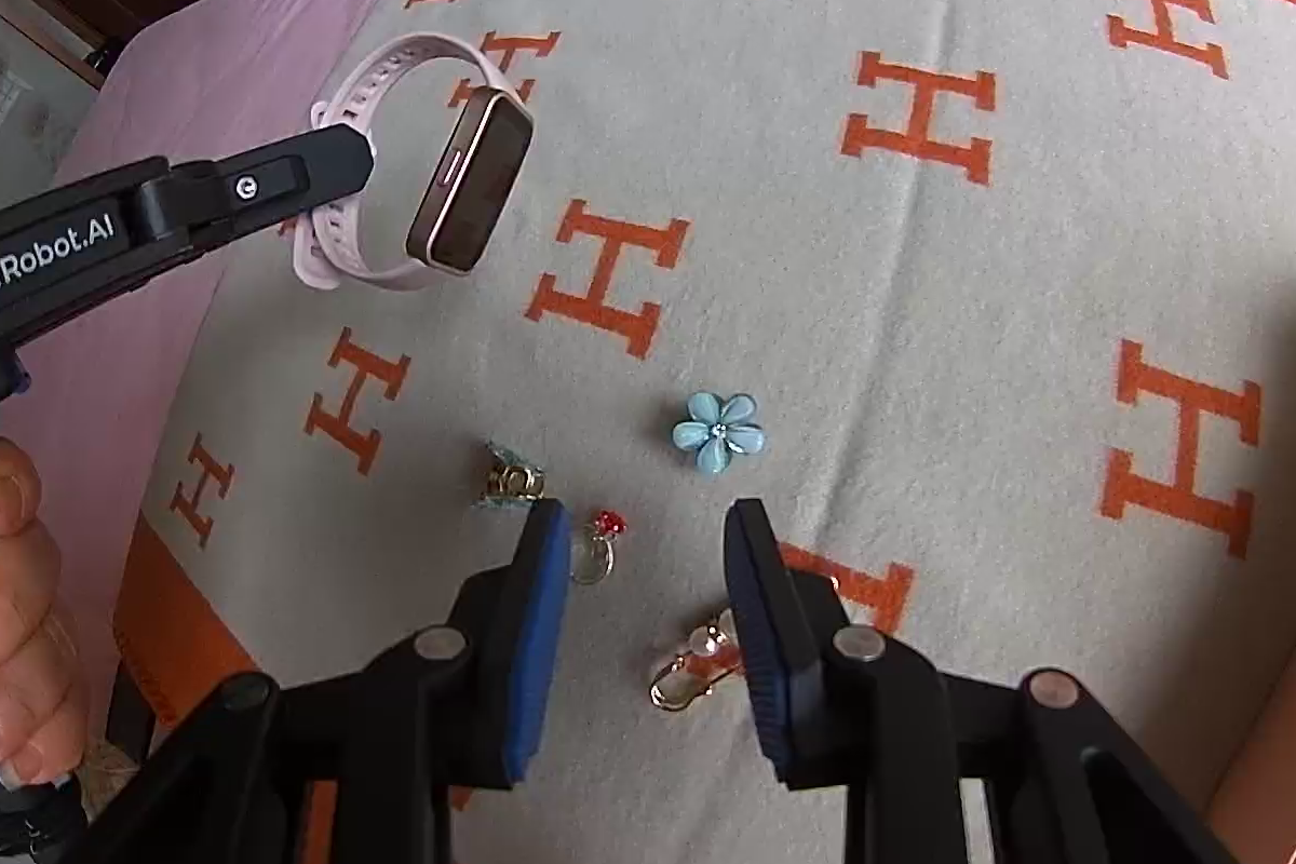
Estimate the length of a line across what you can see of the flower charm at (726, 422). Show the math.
Actual size ~ 2.1 cm
Edge pixels: (679, 449), (755, 407)
Size in the image = sqrt((755 - 679)**2 + (449 - 407)**2) = 87 px
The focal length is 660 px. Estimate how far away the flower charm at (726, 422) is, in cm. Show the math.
Depth = focal length * actual size / size in the image = 660 * 2.1 / 87 = 15.9 cm
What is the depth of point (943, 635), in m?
0.131
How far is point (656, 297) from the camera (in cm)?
19.3
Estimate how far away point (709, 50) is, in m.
0.221
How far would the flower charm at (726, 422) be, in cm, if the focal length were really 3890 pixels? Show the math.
Depth = focal length * actual size / size in the image = 3890 * 2.1 / 87 = 93.9 cm
